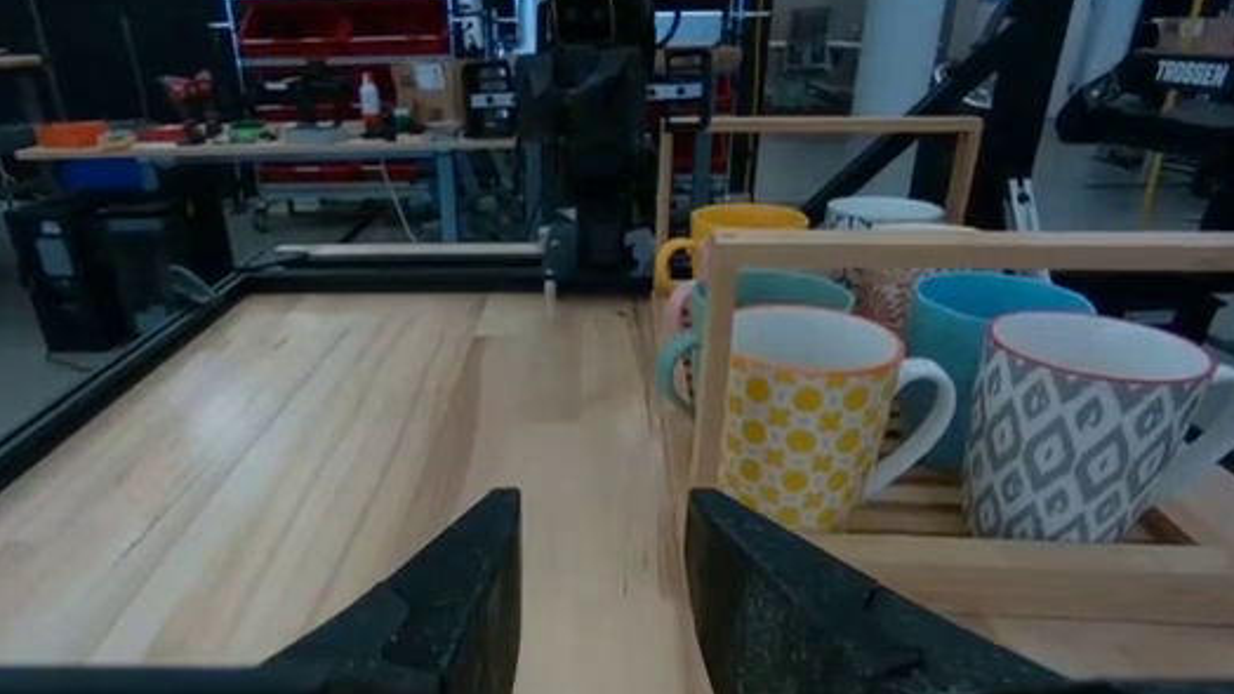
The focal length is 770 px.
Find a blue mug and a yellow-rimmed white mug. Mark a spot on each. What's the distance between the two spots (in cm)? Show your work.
Blue mug: at (983, 299), depth ≈ 45.1 cm
Yellow-rimmed white mug: at (820, 370), depth ≈ 31.4 cm
Difference across the image ≈ 15.4 cm
Depth difference = 45.1 - 31.4 = 13.7 cm
Straight-line distance = √(difference across the image² + depth difference²) = √(15.4² + 13.7²) = 20.6 cm
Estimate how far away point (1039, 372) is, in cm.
31.7
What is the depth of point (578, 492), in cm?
43.8
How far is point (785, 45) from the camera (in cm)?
447.2
